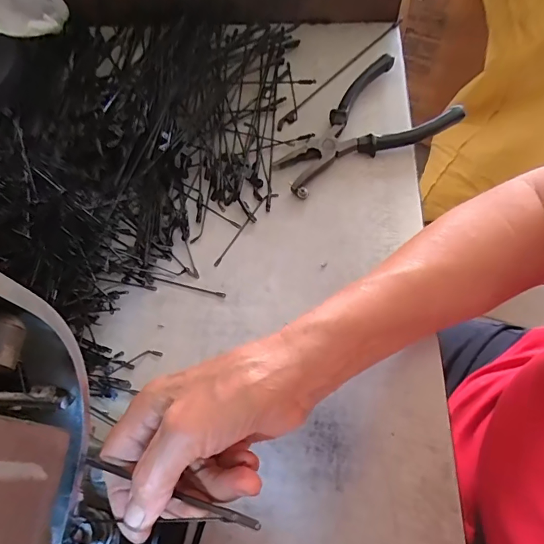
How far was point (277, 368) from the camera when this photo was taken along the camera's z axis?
20.6cm

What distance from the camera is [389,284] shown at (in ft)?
0.80

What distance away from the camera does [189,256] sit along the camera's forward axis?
35.1cm

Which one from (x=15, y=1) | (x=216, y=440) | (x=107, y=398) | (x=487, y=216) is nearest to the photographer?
(x=216, y=440)

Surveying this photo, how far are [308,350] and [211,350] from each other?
4.68 inches

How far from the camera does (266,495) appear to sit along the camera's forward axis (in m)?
0.27

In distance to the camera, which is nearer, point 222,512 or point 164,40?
point 222,512

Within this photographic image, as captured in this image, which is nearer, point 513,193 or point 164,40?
point 513,193

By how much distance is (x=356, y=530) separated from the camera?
0.26 m

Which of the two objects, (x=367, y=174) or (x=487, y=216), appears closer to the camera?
(x=487, y=216)

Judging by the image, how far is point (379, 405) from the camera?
0.964 feet

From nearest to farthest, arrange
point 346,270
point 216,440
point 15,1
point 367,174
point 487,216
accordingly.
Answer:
1. point 216,440
2. point 487,216
3. point 346,270
4. point 367,174
5. point 15,1

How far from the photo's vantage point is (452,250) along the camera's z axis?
0.26 meters

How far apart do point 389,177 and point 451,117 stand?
3.04 inches

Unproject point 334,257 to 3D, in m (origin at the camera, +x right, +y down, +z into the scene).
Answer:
(0.052, -0.012, 0.344)

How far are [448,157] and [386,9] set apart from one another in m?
0.72

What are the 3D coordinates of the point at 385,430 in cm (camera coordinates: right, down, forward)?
(7.7, 10.8, 28.4)

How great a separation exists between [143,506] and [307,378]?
0.10 m

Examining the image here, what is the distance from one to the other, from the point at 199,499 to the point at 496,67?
103.6 centimetres

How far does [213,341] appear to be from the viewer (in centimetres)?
31.6

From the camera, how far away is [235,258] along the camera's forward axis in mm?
348

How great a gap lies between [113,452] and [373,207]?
0.27m

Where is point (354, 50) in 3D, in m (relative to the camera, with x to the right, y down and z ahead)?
(0.089, -0.238, 0.451)
